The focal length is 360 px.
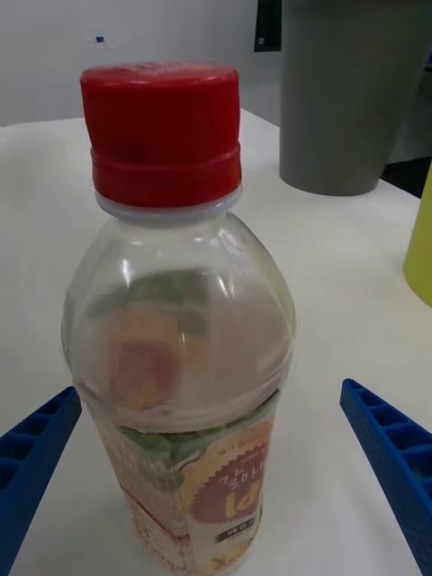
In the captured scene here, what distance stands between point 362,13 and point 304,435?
1.396ft

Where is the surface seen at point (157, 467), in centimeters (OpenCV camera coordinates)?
(-1.5, 4.8, 9.6)

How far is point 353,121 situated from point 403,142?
8.553 ft

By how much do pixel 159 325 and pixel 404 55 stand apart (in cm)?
48.2

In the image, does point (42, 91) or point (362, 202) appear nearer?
point (362, 202)

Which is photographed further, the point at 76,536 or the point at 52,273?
the point at 52,273

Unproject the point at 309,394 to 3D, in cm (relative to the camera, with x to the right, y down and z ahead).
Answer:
(7.0, 7.6, 25.7)

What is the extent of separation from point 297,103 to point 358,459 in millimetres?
442

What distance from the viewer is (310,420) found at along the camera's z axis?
24.0 centimetres

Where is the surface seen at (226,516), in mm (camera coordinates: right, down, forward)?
(5, 85, 132)

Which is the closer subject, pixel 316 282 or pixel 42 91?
pixel 316 282

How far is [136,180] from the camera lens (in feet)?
0.211

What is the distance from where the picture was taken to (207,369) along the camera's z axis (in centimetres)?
8.0

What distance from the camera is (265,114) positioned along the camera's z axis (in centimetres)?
201.8

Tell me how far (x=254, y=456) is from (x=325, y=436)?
0.469 ft

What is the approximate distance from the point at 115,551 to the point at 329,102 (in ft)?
1.631

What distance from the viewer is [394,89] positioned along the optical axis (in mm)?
426

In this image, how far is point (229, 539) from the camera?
0.149 meters

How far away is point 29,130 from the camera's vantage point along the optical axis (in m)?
0.801

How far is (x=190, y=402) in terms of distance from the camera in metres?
0.081

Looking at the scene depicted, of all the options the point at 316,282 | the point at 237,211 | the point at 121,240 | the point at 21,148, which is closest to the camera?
the point at 121,240

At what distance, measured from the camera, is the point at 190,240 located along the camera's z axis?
7.4 cm

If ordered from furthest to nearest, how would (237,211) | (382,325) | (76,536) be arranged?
(237,211)
(382,325)
(76,536)
